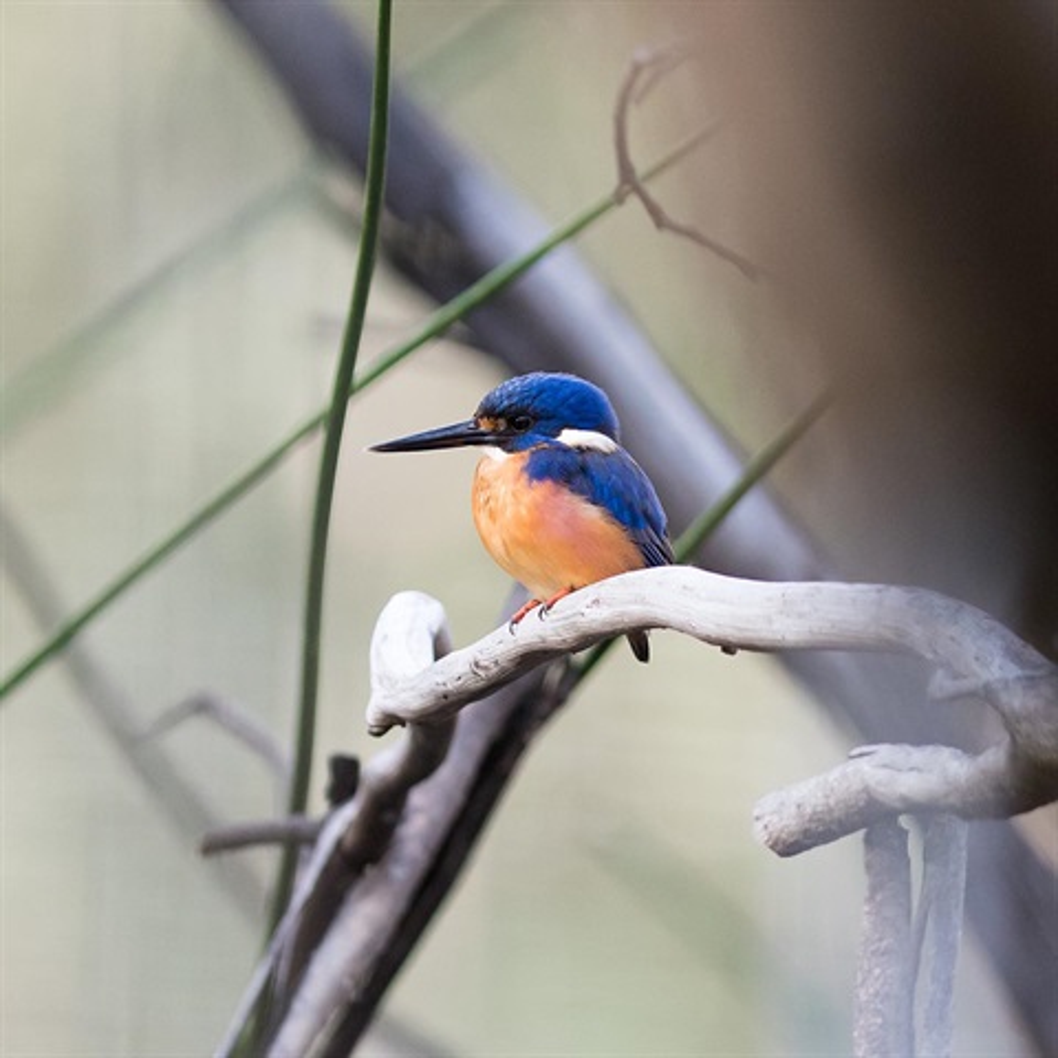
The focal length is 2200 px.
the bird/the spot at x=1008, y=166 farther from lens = the bird
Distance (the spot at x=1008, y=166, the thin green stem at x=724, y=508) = 38.7 cm
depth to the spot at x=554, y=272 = 112.6 cm
